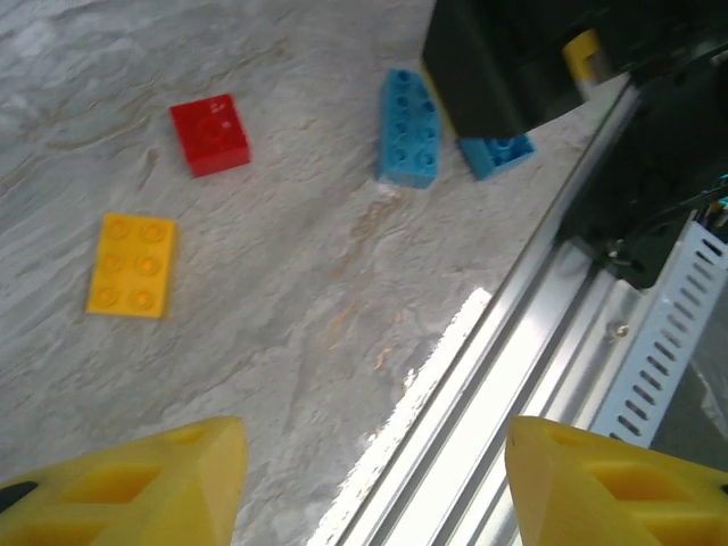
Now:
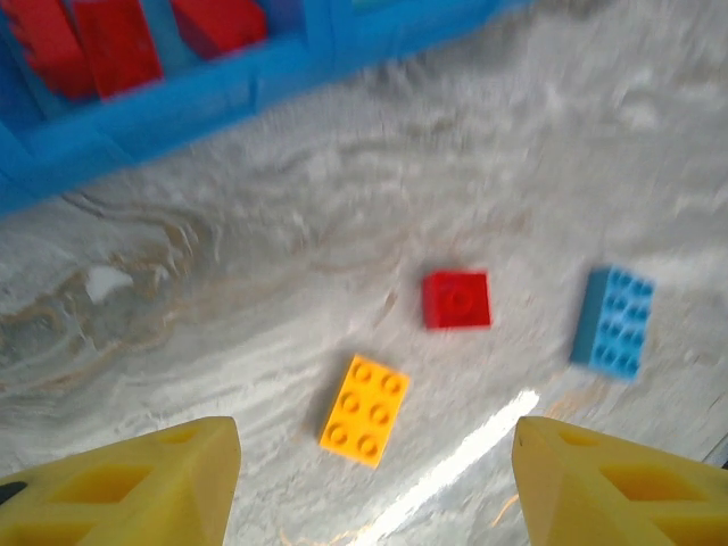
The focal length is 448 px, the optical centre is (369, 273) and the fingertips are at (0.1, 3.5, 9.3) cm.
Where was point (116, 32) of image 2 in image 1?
out of view
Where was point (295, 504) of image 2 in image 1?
[97, 384]
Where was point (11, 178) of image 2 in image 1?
out of view
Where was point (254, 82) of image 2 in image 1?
out of view
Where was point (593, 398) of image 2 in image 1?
[401, 203]
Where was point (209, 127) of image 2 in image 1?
out of view
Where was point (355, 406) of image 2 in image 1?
[118, 265]
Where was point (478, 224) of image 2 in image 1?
[232, 62]
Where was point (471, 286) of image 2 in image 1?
[218, 112]
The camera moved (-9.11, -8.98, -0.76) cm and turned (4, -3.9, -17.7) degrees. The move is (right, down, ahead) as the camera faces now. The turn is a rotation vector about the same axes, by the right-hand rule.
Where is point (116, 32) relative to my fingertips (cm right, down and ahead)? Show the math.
Same point in image 1: out of view, so can't triangulate
Estimated depth ≈ 22.6 cm
Right of the camera ≈ -13.0 cm
Down from the camera ≈ -12.4 cm
Offset = (right, down, depth) - fingertips = (-13.0, -12.4, 22.6) - (0.1, 3.5, 9.3) = (-13.1, -15.9, 13.3) cm
If I closed now, would that point be between the fingertips? no
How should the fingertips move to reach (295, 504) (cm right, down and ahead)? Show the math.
Same point in image 1: (97, 384)
Lens distortion: small
With the camera's turn undone = (97, 384) rotated by (-4, 3.9, 17.7) degrees = (109, 330)
Shift in x = 109 - 295 = -186 px
Pixels from centre = 109 - 369 = -260 px
Depth = (focal length × move right - pixels from centre × move ahead) / shift = (448 × (-9.11) - (-260) × (-0.76)) / (-186) = (-4081.28 - 197.6) / (-186) = -4278.88 / (-186) = 23.0 cm
Right of the camera ≈ -3.9 cm
Down from the camera ≈ 12.0 cm
Offset = (right, down, depth) - fingertips = (-3.9, 12.0, 23.0) - (0.1, 3.5, 9.3) = (-4.0, 8.5, 13.7) cm
If I closed now, would that point be between the fingertips? no
